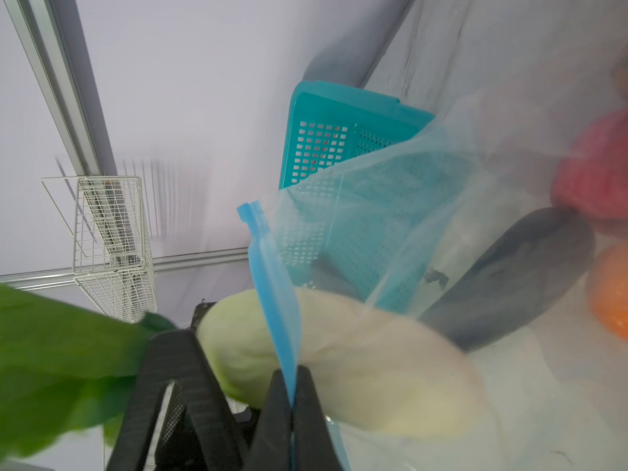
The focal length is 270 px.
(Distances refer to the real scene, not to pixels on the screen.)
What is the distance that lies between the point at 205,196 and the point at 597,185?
1.834 feet

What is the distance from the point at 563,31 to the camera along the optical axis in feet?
0.73

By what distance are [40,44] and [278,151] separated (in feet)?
1.13

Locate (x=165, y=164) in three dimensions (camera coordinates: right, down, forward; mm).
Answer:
(-260, -116, 445)

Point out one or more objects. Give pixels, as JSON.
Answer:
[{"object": "blue zipper", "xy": [271, 286]}, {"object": "white cabbage", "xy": [346, 381]}, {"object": "clear zip-top bag", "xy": [388, 194]}]

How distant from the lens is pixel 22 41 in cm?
21.9

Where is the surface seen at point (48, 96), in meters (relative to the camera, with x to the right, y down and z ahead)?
(-0.291, -0.142, 0.263)

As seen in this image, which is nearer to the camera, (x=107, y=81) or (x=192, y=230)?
(x=107, y=81)

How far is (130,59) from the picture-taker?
0.951ft

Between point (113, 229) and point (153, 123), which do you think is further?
point (113, 229)

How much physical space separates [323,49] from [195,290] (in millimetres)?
653

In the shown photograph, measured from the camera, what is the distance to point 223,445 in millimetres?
82

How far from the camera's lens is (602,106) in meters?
0.21

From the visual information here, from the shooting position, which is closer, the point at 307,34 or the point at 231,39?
the point at 231,39

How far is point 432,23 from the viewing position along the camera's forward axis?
309 millimetres

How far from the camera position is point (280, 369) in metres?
0.09

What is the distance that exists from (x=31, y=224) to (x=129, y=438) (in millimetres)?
593

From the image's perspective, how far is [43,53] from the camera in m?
0.24
